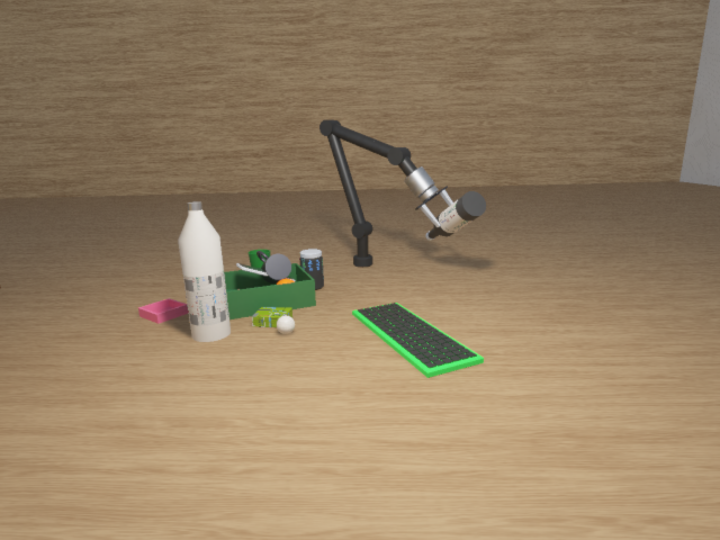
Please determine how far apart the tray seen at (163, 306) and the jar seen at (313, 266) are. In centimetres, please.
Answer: 43.0 centimetres
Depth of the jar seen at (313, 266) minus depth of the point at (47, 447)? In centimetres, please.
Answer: 65.1 centimetres
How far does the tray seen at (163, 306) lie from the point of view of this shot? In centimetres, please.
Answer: 121.1 centimetres
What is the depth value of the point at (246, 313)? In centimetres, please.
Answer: 113.7 centimetres
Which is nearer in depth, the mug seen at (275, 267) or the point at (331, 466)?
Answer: the point at (331, 466)
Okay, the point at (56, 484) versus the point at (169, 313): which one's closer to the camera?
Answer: the point at (56, 484)
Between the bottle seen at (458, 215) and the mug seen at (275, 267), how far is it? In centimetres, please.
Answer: 54.4 centimetres
